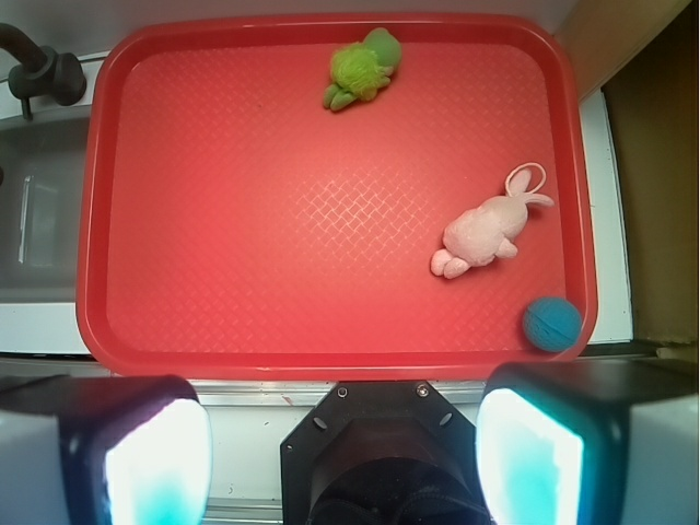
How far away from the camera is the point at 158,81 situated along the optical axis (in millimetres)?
318

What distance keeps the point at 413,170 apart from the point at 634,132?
0.19m

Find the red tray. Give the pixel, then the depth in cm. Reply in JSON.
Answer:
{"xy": [273, 219], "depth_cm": 30.3}

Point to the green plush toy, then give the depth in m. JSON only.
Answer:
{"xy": [363, 67], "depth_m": 0.294}

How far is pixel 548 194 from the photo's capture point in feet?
0.96

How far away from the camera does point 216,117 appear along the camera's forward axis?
31.3 cm

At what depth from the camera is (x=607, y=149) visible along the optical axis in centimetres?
29.9

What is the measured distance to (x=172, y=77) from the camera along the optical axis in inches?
12.50

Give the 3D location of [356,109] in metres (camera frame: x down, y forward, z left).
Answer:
(-0.137, 0.309, -0.020)

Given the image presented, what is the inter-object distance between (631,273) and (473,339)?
151 mm

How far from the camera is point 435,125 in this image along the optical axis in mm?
305

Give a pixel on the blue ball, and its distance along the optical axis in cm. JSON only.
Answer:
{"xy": [550, 324], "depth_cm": 26.0}

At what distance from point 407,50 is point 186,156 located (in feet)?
0.71

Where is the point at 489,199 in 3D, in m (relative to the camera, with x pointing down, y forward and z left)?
(-0.053, 0.276, -0.122)

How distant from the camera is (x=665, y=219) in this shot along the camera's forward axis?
261mm

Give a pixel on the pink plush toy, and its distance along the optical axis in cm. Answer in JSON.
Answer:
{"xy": [483, 232], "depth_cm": 26.1}

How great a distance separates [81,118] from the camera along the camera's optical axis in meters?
0.33

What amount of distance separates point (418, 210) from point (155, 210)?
22.3cm
